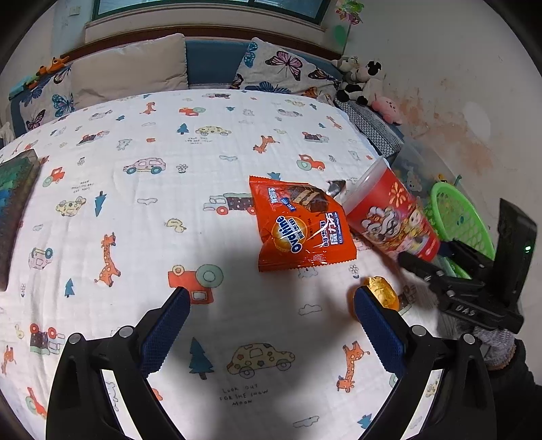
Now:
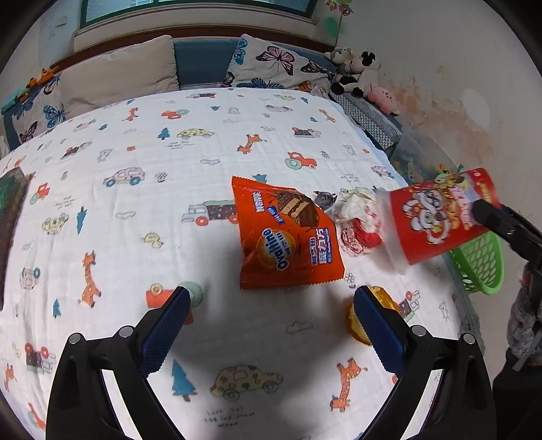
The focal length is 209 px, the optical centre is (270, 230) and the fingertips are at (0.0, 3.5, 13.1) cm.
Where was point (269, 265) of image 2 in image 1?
[284, 249]
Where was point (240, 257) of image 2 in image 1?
[257, 244]
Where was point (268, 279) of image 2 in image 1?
[284, 261]
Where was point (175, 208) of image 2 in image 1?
[196, 198]
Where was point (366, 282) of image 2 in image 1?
[369, 273]
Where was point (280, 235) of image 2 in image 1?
[292, 221]
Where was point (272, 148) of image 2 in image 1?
[284, 149]
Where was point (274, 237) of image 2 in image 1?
[286, 222]
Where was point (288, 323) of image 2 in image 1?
[300, 305]
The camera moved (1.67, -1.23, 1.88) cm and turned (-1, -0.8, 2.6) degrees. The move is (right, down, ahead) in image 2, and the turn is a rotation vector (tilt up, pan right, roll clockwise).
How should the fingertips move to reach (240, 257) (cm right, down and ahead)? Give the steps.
Same point in image 1: (257, 244)
Lens distortion: small
With the camera's turn undone = (257, 244) rotated by (1, 0.8, -2.6) degrees = (261, 241)
Shift in x = 261 - 240 = 21 px
Pixels from centre = 261 - 270 = -9 px
Depth = (focal length · move right - pixels from centre · move ahead) / shift = (209 · 1.67 - (-9) · 1.88) / 21 = (349.03 - (-16.92)) / 21 = 365.95 / 21 = 17.4 cm
Right of the camera = (x - centre x) · depth / focal length = (240 - 270) · 17.4 / 209 = -2.5 cm
Down from the camera = (y - centre y) · depth / focal length = (257 - 230) · 17.4 / 209 = 2.2 cm
From the fingertips = (right, down, depth) - fingertips = (-2.5, 2.2, 17.4) - (0.0, 3.5, 13.1) = (-2.5, -1.3, 4.3) cm
Would closing now pinch that exact spot? no
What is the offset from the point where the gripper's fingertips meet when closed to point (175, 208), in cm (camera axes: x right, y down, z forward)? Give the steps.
Same point in image 1: (196, 198)
Lens distortion: too large to triangulate
Depth by eye ≈ 18.2 cm
Right of the camera ≈ -8.9 cm
Down from the camera ≈ -2.1 cm
From the fingertips = (right, down, depth) - fingertips = (-8.9, -2.1, 18.2) - (0.0, 3.5, 13.1) = (-8.9, -5.6, 5.1) cm
Would closing now pinch that exact spot? no
